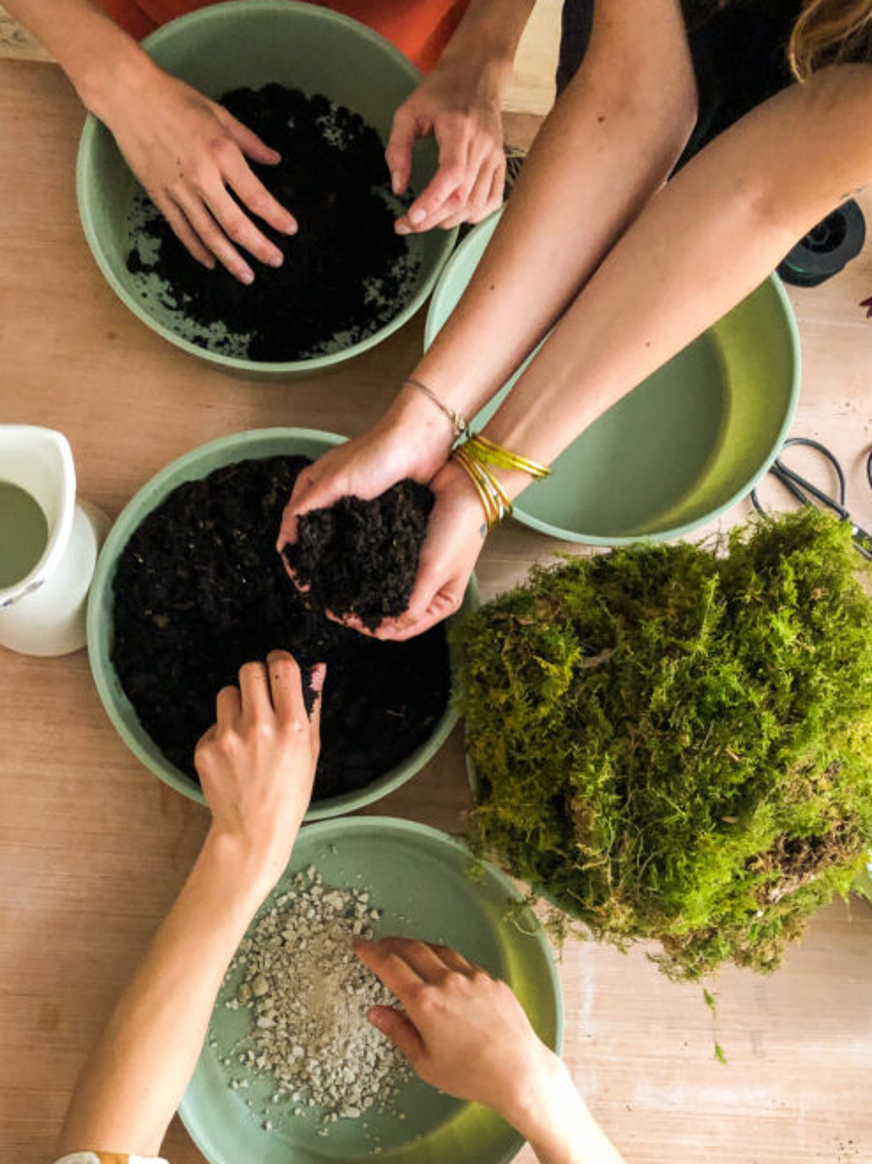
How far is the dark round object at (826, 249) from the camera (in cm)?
95.0
